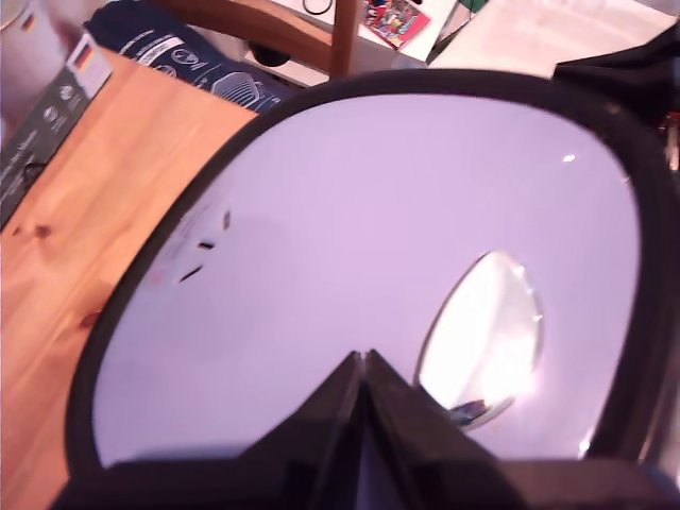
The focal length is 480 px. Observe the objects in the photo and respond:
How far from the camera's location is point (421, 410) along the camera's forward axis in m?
0.10

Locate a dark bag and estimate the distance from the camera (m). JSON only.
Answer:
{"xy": [181, 58], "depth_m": 0.616}

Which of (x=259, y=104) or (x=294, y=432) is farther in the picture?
(x=259, y=104)

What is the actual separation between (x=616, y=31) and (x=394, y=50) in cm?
44.1

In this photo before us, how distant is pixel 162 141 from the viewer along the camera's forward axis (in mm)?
481

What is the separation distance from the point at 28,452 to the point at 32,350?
80 mm

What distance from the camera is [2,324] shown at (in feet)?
1.34

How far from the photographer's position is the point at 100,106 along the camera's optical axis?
1.603ft

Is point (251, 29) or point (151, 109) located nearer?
point (151, 109)

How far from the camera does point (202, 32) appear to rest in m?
0.72

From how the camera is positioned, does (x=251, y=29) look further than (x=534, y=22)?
No

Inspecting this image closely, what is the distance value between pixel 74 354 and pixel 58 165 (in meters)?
0.19

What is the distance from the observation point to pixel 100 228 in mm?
444

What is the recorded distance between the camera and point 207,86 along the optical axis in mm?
602

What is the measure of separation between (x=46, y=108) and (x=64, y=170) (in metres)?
0.06

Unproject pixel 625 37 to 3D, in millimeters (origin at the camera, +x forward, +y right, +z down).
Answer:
(951, 554, -427)

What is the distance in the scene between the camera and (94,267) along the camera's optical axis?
43.1 centimetres

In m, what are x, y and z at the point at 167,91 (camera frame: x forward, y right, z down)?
(0.502, -0.183, -0.169)
